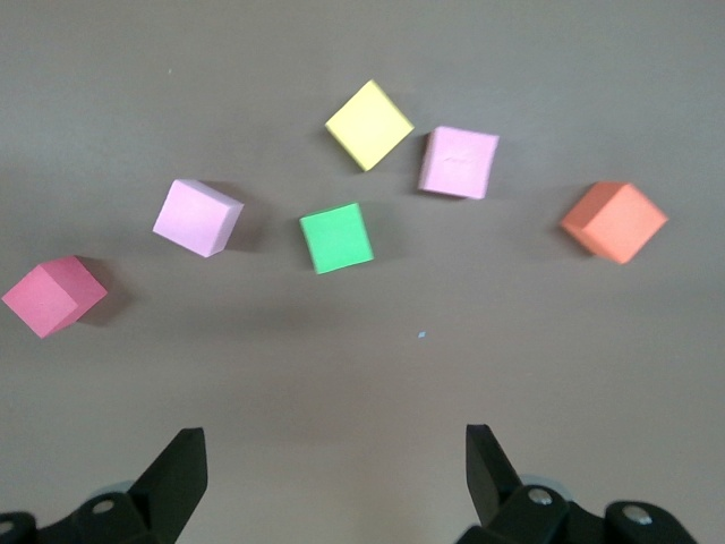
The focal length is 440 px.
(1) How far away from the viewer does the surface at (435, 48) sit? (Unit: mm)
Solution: It's roughly 464 millimetres from the lens.
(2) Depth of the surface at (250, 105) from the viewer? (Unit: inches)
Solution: Estimated at 18.8 inches.
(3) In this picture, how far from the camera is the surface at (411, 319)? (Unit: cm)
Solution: About 53.0 centimetres.
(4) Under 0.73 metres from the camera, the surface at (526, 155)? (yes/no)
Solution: yes
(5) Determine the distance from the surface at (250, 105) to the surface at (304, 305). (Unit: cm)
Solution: ~23.3 centimetres
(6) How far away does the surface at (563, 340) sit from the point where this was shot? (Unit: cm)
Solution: 53.5 centimetres from the camera.
